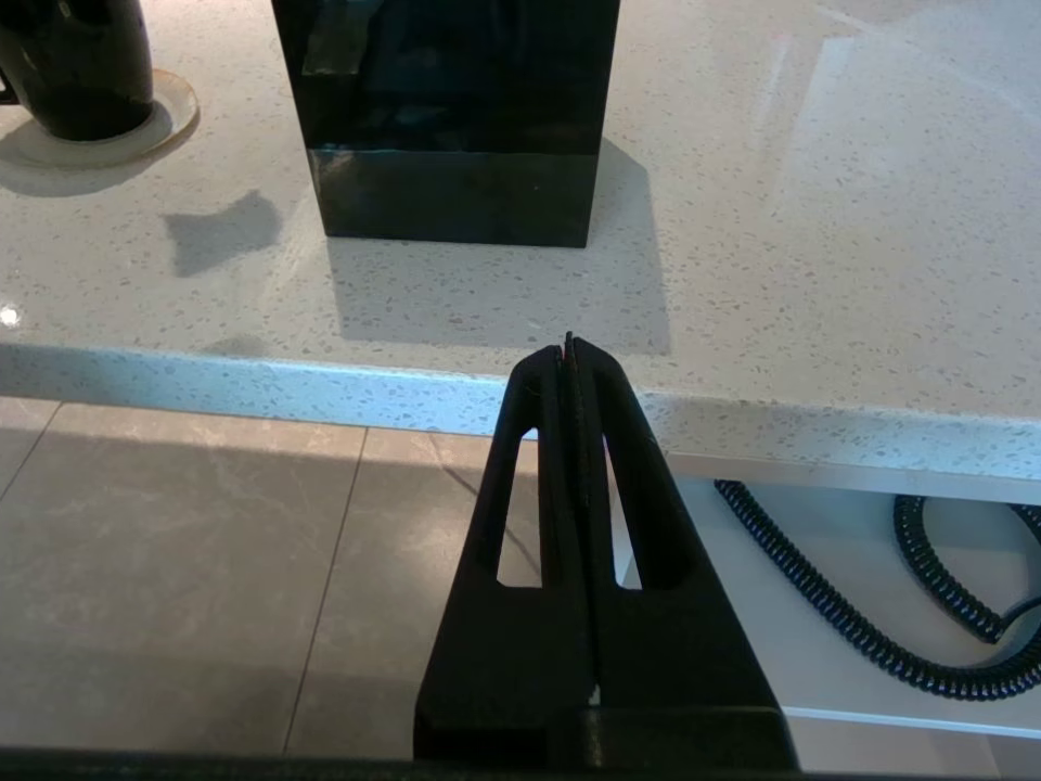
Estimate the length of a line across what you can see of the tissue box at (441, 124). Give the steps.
True size ≈ 12.4 cm
Opposite edges: (299, 124), (603, 124)
Apparent size = 603 − 299 = 304 px
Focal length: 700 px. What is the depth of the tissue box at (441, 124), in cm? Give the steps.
Depth = focal length × true size / apparent size = 700 × 12.4 / 304 = 28.6 cm
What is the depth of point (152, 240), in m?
0.347
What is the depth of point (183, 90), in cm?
43.5
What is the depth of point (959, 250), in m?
0.354
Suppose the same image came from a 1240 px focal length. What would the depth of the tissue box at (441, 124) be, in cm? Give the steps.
Depth = focal length × true size / apparent size = 1240 × 12.4 / 304 = 50.6 cm
